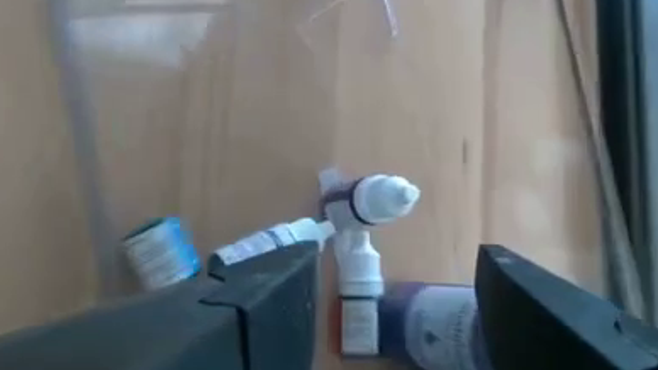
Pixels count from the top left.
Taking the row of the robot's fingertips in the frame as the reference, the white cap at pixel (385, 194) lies above it.
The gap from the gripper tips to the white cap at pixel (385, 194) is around 0.10 metres.
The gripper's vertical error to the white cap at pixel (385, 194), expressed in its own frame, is 0.03 metres down.
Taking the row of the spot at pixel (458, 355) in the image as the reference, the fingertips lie above it.
